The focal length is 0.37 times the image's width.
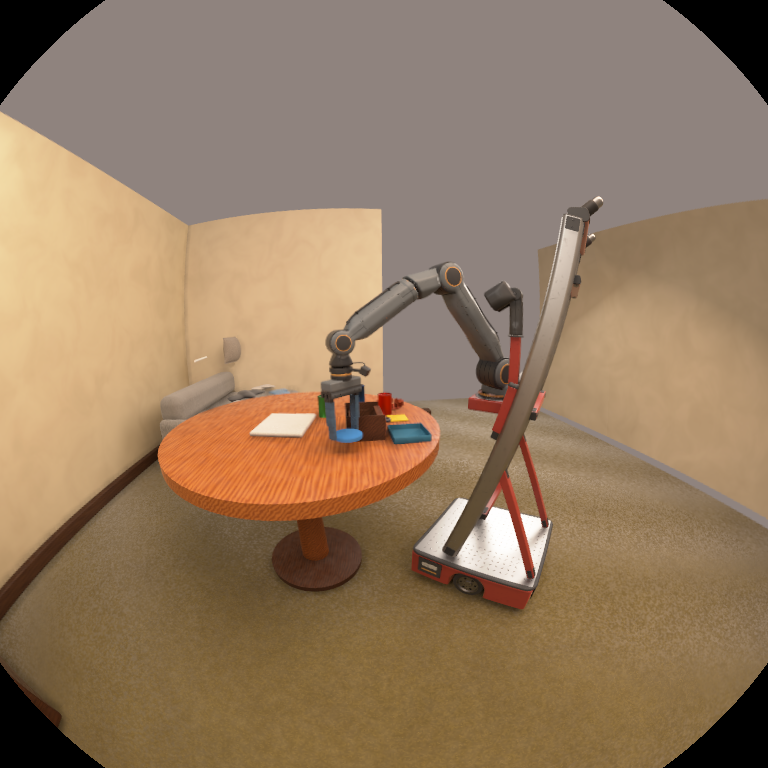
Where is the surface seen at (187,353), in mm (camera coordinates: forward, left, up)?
(3019, 2487, 386)

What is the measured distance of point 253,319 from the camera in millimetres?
3092

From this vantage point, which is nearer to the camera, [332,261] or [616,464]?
[616,464]

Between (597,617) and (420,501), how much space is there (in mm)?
1350

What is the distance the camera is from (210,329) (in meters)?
3.020

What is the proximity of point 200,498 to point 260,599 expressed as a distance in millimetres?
796

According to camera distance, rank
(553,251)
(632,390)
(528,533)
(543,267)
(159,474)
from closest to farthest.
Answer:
(528,533), (159,474), (632,390), (553,251), (543,267)

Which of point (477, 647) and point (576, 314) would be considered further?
point (576, 314)

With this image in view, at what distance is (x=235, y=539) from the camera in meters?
1.352

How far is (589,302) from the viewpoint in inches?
110.76

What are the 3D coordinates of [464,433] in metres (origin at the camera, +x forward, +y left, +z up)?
(3.069, -0.896, -0.551)

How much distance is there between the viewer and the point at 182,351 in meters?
2.917

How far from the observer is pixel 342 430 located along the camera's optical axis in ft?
2.926

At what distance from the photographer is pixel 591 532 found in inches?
49.69

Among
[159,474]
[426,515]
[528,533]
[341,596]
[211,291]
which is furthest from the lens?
[211,291]

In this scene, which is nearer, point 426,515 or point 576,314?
point 426,515

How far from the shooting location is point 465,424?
335.9cm

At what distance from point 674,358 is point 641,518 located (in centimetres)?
159.8

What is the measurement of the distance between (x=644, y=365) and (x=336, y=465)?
3.141 metres

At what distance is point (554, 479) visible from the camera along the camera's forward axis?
1.943 meters

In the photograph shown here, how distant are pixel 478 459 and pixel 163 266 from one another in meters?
3.841

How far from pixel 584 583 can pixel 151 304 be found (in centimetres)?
404.2

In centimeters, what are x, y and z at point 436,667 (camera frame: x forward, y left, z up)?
(66.8, -19.3, -104.0)
